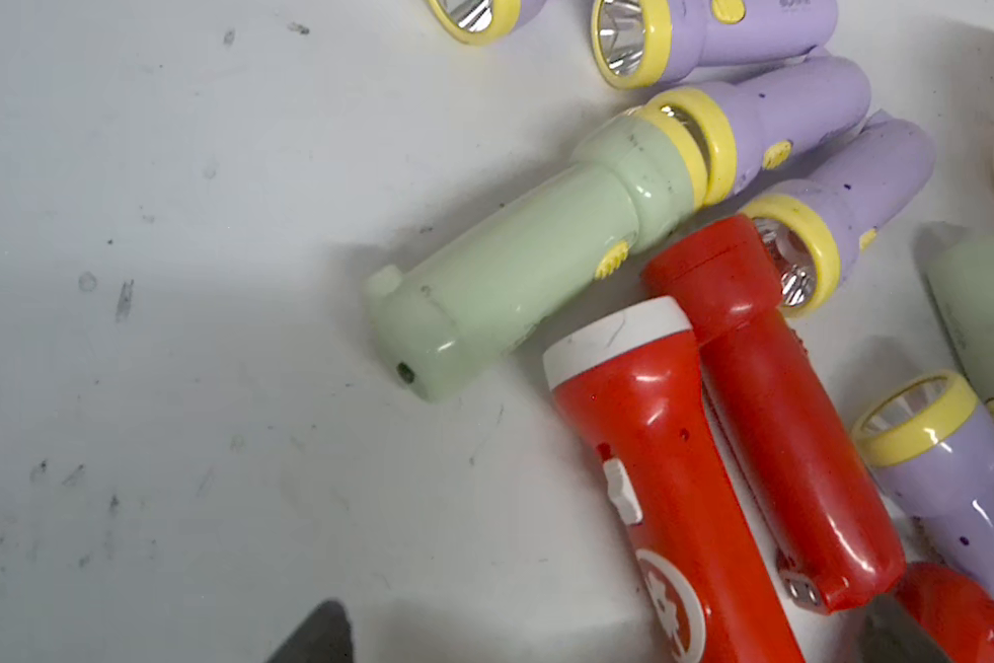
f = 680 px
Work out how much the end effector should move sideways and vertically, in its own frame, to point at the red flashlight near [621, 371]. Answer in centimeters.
right by 1, then down by 3

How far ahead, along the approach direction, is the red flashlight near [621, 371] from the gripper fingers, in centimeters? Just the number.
9

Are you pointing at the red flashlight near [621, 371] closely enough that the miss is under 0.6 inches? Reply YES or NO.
NO

